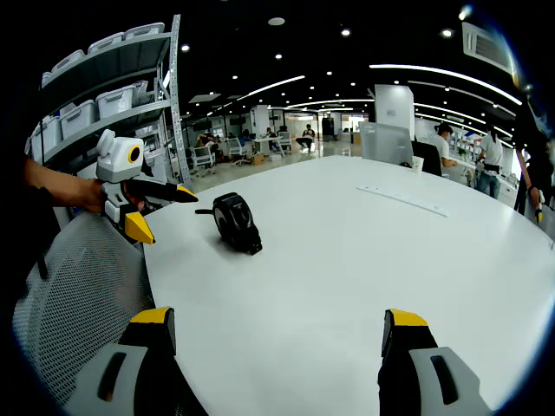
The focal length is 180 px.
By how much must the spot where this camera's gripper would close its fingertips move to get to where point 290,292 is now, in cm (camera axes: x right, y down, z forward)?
(0.8, 2.7, 8.6)

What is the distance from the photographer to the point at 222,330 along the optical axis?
16.5 cm

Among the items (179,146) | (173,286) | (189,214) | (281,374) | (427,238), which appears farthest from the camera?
(179,146)

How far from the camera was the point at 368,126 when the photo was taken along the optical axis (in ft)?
3.29

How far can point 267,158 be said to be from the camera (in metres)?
4.73

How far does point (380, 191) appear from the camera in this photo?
490 millimetres

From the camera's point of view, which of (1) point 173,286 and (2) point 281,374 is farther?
(1) point 173,286

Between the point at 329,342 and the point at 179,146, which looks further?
the point at 179,146

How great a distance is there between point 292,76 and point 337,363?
16.165ft

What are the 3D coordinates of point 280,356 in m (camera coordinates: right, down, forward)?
(0.000, 0.129, 0.139)

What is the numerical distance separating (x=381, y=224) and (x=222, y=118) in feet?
19.44

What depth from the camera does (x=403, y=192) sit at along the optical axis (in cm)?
48.0

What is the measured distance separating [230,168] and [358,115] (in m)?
4.04

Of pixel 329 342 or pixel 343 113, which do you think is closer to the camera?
pixel 329 342

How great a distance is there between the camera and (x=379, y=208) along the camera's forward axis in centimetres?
39.6

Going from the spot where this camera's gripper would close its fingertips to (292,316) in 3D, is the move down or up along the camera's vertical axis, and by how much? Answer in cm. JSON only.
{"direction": "down", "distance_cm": 4.4}

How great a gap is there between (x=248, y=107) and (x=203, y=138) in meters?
1.98

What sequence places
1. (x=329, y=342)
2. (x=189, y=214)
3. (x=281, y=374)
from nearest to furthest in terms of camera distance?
(x=281, y=374) → (x=329, y=342) → (x=189, y=214)

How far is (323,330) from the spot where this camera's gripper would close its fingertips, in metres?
0.07

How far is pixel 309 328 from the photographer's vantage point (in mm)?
166

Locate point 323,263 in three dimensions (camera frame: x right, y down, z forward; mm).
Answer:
(60, 63, 253)

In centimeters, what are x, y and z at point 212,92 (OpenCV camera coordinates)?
(-177.5, -334.3, 370.4)

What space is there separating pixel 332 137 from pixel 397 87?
248.7 cm

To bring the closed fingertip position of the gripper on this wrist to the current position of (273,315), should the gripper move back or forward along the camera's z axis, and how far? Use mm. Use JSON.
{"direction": "forward", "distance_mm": 58}

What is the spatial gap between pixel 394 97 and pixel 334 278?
16.271 ft

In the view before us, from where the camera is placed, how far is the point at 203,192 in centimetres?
62.7

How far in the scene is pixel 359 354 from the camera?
13.0 cm
